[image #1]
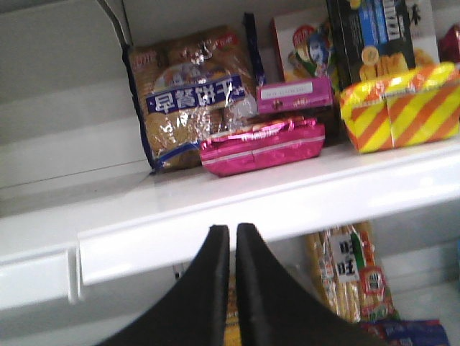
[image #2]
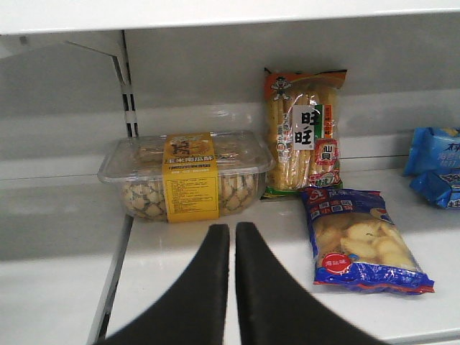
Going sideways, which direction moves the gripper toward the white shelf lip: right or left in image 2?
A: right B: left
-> B
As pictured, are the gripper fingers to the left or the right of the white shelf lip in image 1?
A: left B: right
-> A
